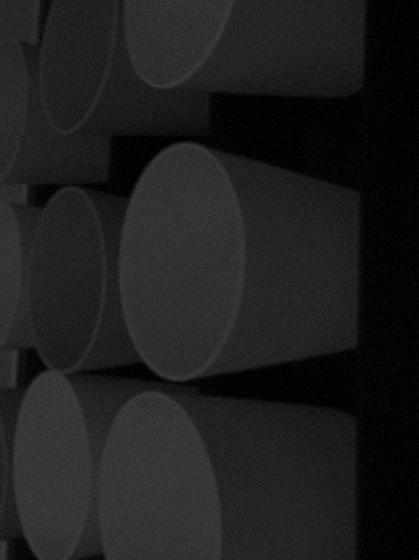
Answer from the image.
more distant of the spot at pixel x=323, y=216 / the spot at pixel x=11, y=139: the spot at pixel x=11, y=139
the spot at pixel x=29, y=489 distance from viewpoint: 14.2 inches
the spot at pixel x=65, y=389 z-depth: 13.9 inches
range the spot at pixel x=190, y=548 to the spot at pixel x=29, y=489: 3.8 inches
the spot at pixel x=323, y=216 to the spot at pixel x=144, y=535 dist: 4.9 inches
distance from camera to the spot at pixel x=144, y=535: 11.5 inches
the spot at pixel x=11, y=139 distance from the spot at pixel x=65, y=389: 5.9 inches
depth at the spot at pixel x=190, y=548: 11.5 inches
